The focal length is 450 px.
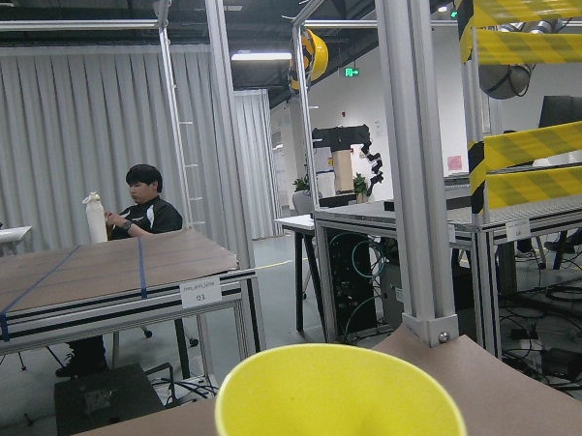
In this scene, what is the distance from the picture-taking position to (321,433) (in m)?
0.215

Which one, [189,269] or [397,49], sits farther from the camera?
[189,269]

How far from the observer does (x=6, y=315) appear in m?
0.820

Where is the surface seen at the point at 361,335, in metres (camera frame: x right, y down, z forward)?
(0.366, 0.612, 2.322)

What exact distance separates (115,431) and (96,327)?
1.964ft

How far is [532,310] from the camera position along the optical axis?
2.442 m

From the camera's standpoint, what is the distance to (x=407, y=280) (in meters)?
0.369

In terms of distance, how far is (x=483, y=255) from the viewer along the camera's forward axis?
1151 mm

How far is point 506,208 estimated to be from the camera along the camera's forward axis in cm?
125.7

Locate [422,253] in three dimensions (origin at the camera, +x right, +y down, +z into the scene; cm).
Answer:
(10.5, 2.9, 35.7)

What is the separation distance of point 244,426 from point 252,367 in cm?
2.4

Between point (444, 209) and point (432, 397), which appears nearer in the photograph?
point (432, 397)

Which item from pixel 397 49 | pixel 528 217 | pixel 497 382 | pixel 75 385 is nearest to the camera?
pixel 497 382

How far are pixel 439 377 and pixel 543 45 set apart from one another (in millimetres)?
1233

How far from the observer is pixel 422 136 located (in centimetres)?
35.5

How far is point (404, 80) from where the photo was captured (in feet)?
1.133

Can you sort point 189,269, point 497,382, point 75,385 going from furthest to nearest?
point 75,385 > point 189,269 > point 497,382

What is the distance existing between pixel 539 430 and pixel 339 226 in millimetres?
1715

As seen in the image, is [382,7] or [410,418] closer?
[410,418]

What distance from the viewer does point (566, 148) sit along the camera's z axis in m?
1.263

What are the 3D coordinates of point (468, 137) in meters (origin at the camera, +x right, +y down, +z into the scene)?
(0.455, -0.206, 1.150)

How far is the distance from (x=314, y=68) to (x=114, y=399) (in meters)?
1.695

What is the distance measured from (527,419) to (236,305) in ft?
2.456
